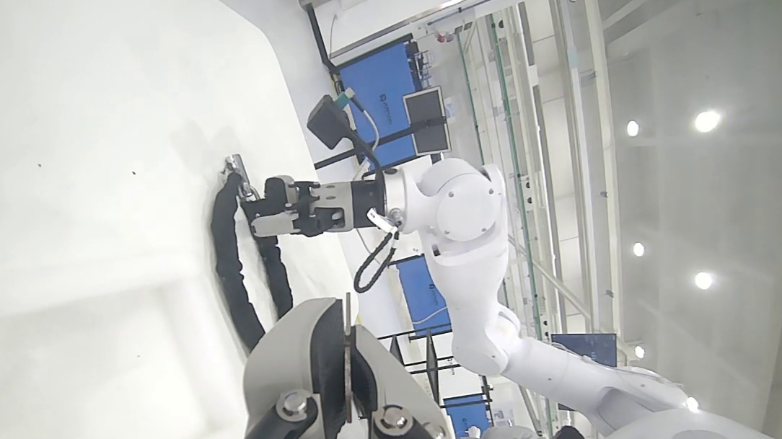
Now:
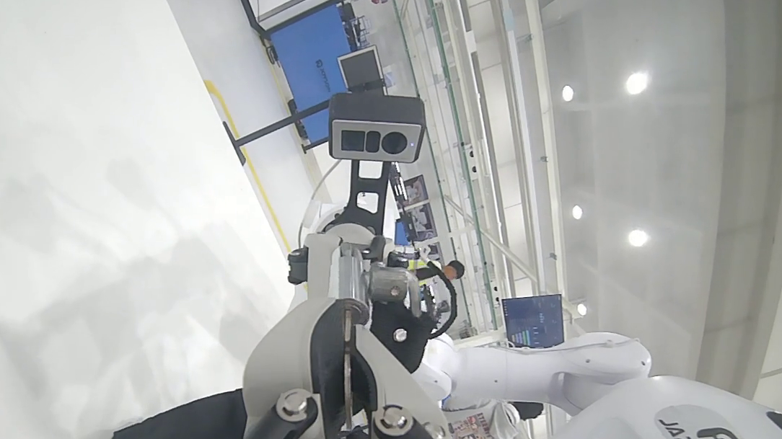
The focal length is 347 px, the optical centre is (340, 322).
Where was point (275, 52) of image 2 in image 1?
[342, 86]
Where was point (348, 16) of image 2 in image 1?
[412, 52]
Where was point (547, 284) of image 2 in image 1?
[602, 322]
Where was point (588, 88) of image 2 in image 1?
[654, 124]
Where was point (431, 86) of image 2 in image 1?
[489, 117]
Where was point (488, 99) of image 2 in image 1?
[548, 131]
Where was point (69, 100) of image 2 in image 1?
[221, 155]
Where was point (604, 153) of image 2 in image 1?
[670, 190]
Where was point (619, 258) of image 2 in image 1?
[683, 300]
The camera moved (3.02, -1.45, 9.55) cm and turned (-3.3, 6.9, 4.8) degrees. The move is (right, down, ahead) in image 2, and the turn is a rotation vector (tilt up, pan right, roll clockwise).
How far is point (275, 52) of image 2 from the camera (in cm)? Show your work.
Match in image 1: (342, 86)
Lens distortion: too large to triangulate
Depth by eye: about 332.8 cm
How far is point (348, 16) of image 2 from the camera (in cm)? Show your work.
Match in image 1: (412, 52)
Lens distortion: too large to triangulate
Depth by eye: about 314.5 cm
